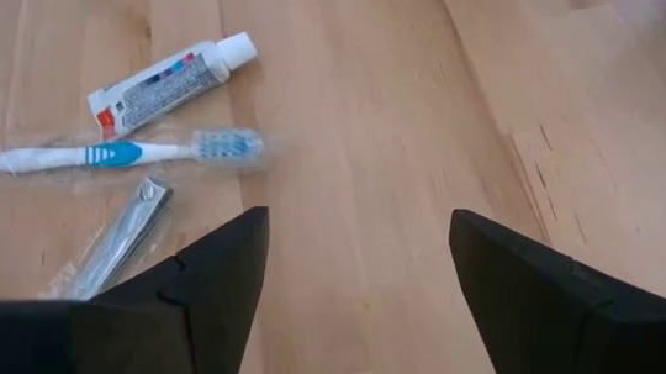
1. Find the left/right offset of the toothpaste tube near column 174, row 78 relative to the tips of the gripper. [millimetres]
97 left
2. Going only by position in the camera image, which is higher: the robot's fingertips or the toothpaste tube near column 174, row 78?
the toothpaste tube near column 174, row 78
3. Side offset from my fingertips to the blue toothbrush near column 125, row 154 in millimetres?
119 left
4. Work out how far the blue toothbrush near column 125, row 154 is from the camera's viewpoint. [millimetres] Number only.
213
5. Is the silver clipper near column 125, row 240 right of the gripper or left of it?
left
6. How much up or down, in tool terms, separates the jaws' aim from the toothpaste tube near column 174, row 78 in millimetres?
17 up
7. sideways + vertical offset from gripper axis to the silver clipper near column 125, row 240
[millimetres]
110 left, 52 down
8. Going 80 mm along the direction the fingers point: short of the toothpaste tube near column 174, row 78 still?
yes
